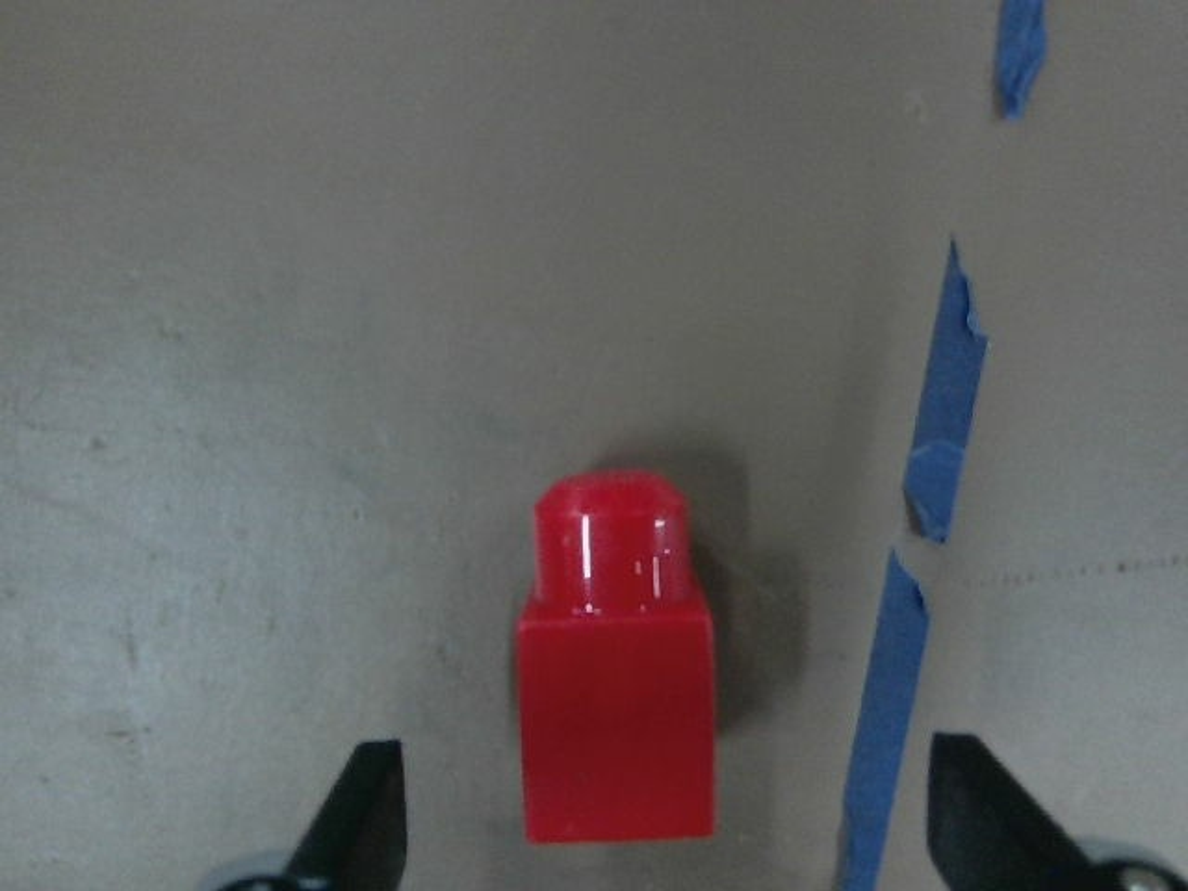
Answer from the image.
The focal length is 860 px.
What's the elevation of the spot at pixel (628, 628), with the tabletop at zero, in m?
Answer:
0.032 m
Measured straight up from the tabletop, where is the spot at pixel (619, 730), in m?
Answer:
0.032 m
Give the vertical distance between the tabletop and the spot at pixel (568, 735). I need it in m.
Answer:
0.032 m
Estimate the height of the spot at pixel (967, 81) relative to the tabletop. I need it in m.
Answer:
0.000 m
